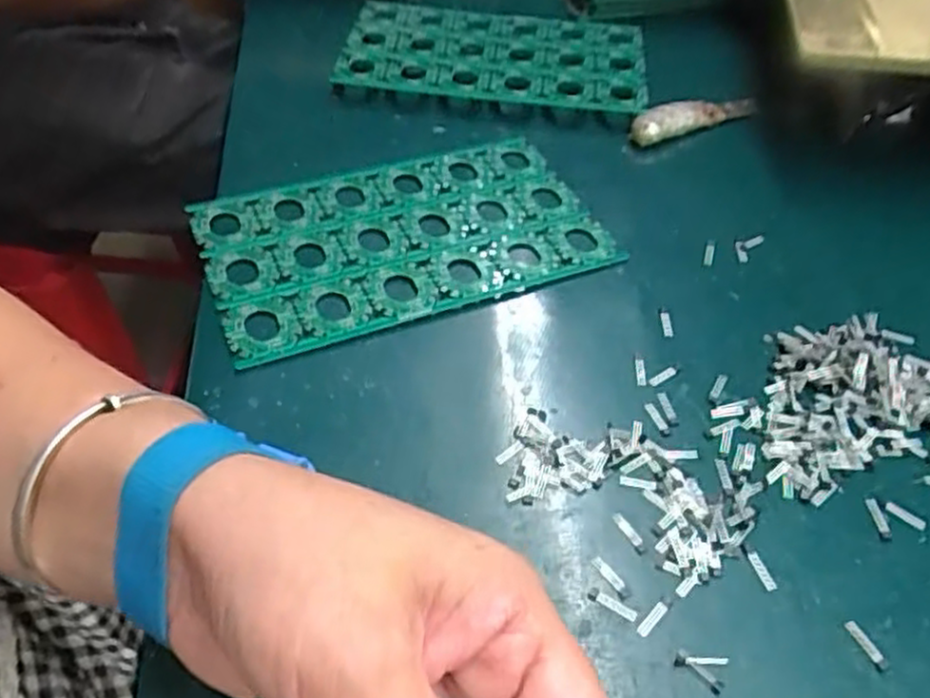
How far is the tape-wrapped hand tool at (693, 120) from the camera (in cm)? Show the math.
Opposite edges: (629, 136), (754, 99)
Real span across the view ~ 8.6 cm
Span in pixels = sqrt((754 - 629)**2 + (136 - 99)**2) = 130 px
Focal length ~ 750 px
Distance = focal length * real span / span in pixels = 750 * 8.6 / 130 = 49.6 cm
